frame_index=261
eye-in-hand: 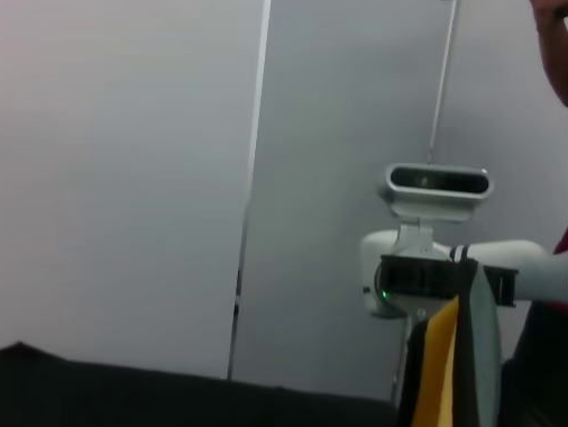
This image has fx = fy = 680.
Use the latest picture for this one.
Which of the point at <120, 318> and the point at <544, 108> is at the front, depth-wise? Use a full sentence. For the point at <120, 318> versus the point at <544, 108>, closer to the camera is the point at <120, 318>.
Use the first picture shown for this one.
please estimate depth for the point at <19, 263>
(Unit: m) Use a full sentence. In camera coordinates, the point at <19, 263> has a depth of 0.89 m.
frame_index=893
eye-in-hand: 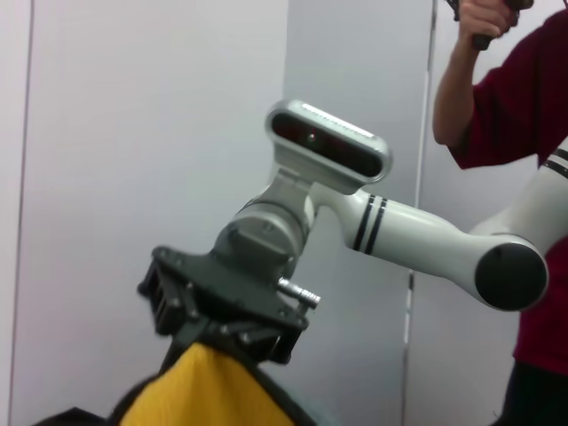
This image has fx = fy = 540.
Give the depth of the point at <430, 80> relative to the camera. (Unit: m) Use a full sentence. The picture puts the point at <430, 80> at a depth of 1.37 m.
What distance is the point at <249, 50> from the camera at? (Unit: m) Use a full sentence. Looking through the camera, the point at <249, 50> is about 0.83 m away.
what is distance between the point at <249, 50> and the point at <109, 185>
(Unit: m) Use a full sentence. The distance of the point at <249, 50> from the point at <109, 185> is about 0.30 m.
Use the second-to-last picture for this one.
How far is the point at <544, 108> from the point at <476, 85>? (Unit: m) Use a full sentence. The point at <476, 85> lies at a distance from the point at <544, 108> of about 0.14 m.
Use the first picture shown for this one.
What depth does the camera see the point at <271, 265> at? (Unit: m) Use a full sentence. The estimated depth of the point at <271, 265> from the camera is 1.46 m.
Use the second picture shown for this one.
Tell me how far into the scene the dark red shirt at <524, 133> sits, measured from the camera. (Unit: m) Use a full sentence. The estimated depth of the dark red shirt at <524, 133> from the camera is 0.89 m.
